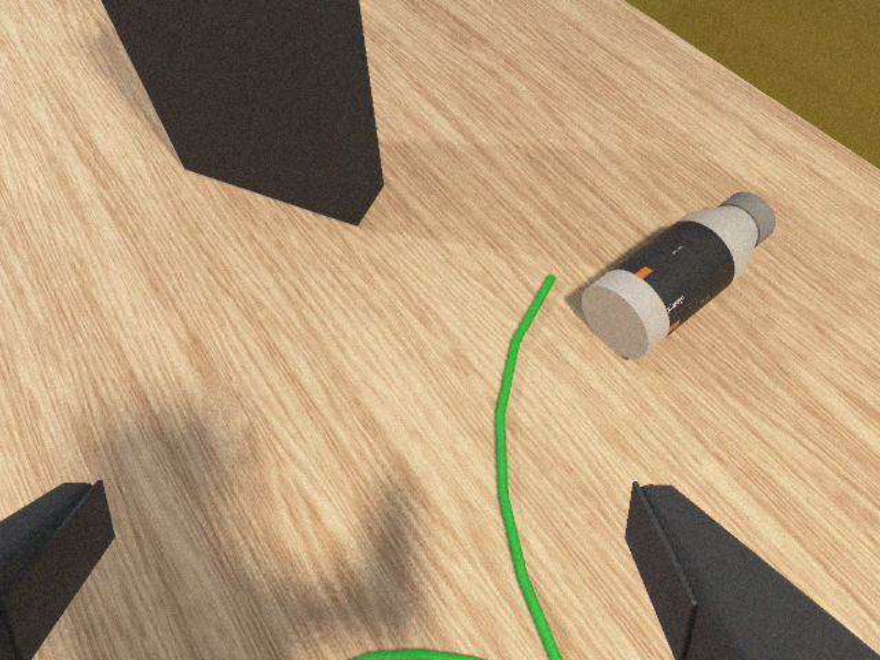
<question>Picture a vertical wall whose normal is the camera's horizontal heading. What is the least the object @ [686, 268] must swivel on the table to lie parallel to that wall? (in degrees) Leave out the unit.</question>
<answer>39</answer>
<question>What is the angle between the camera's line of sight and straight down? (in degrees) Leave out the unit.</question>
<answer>31</answer>
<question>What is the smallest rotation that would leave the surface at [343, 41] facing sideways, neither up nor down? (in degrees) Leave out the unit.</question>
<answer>0</answer>
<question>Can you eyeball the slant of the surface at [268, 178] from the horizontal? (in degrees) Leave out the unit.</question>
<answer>90</answer>
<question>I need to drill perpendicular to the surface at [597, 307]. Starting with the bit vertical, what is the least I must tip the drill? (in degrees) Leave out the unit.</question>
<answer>90</answer>
